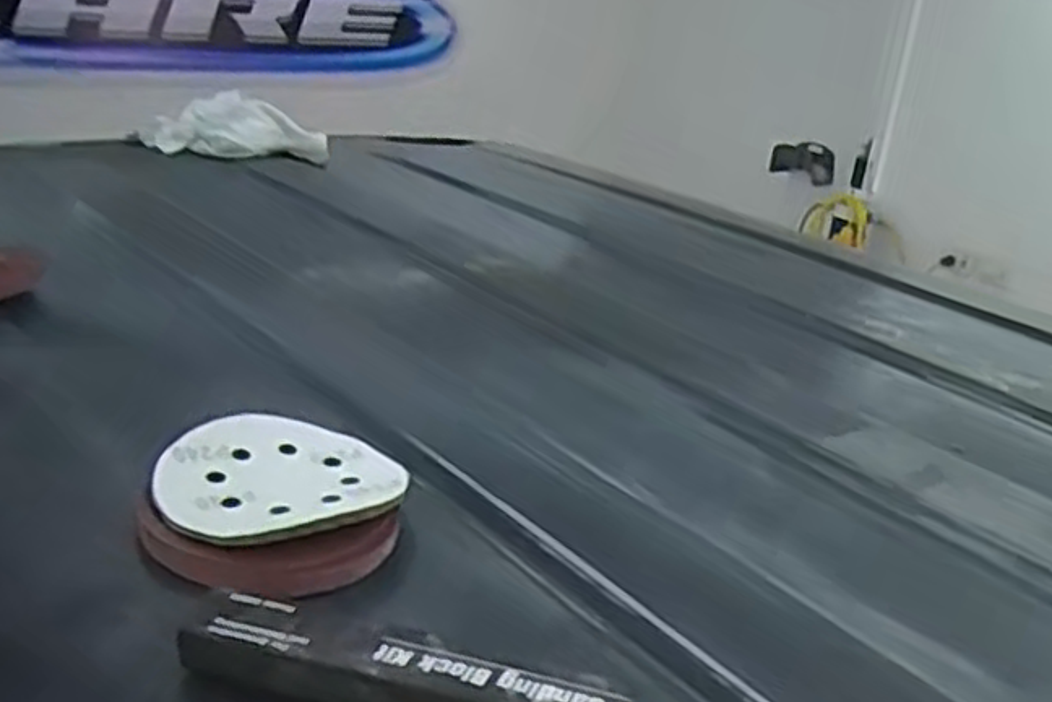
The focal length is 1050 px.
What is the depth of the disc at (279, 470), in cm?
51.3
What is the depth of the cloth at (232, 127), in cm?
122.5
